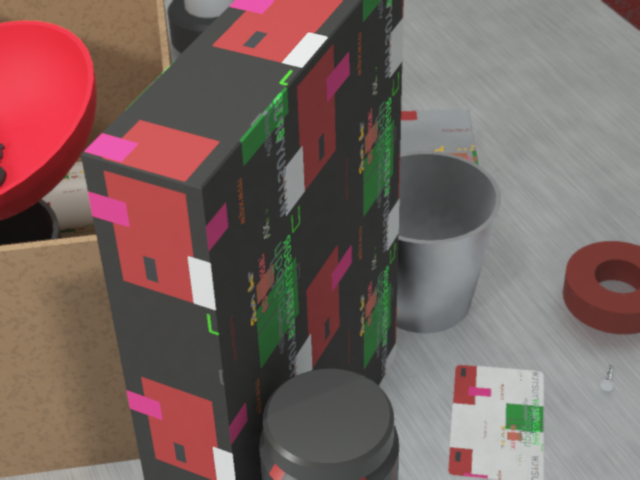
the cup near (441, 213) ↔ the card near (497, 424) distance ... 15 cm
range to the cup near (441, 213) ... 80 cm
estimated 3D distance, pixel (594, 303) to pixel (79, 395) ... 33 cm
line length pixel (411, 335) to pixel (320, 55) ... 30 cm
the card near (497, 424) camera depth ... 72 cm
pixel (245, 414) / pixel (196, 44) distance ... 17 cm
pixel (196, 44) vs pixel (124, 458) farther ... pixel (124, 458)
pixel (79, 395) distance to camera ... 67 cm
